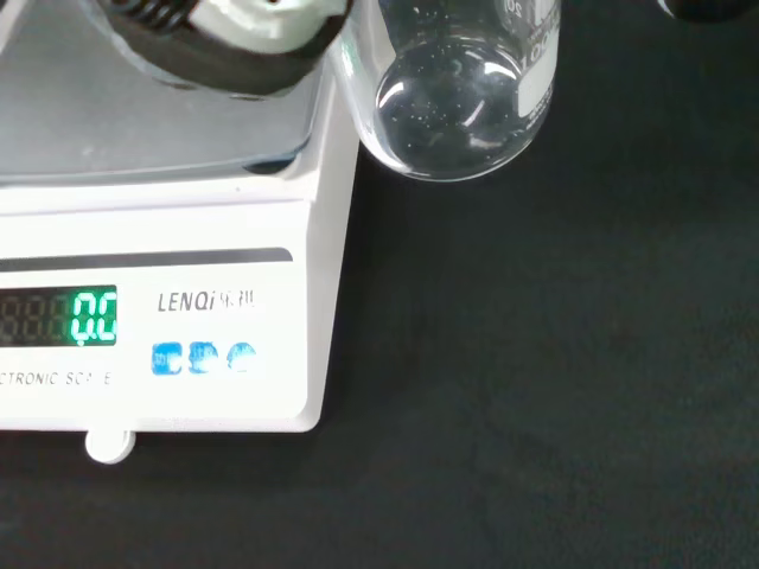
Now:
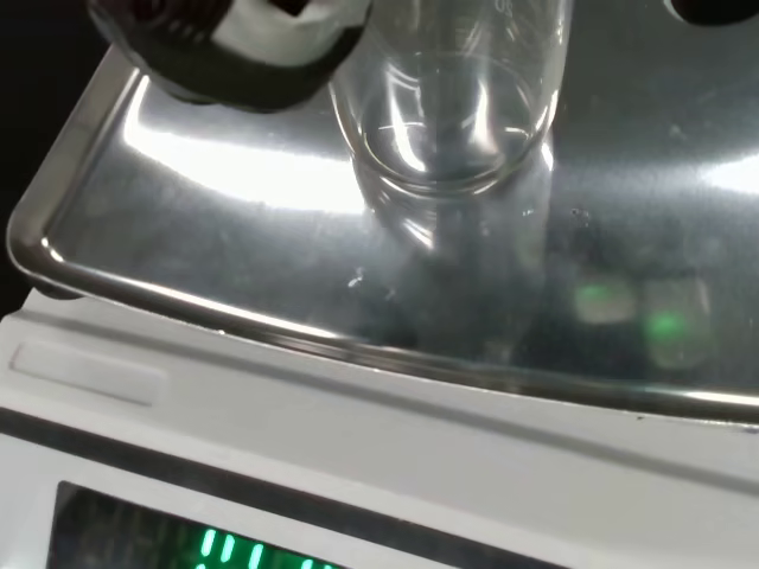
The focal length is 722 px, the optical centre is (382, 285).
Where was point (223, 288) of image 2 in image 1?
[26, 168]
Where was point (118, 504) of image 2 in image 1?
out of view
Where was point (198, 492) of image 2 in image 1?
[28, 272]
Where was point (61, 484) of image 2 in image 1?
out of view
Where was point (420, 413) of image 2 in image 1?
[137, 209]
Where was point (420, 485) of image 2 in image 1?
[137, 238]
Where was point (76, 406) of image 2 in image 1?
out of view
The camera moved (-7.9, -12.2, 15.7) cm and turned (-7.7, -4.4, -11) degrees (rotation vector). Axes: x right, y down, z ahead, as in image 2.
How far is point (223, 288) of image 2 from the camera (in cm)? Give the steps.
Match in image 1: (26, 168)
Lens distortion: small
Without the rotation = (26, 168) rotated by (7.7, 4.4, 11) degrees = (118, 10)
Parallax in y = 10 - 288 = -278 px
Pixels from centre = 10 - 285 = -275 px
Depth = (focal length * move down - pixels from centre * move ahead) / parallax = (722 * (-12.2) - (-275) * 15.7) / (-278) = (-8808.4 - (-4317.5)) / (-278) = -4490.9 / (-278) = 16.2 cm
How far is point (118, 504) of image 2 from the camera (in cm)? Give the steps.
Match in image 1: out of view, so can't triangulate
Estimated depth: about 16.7 cm
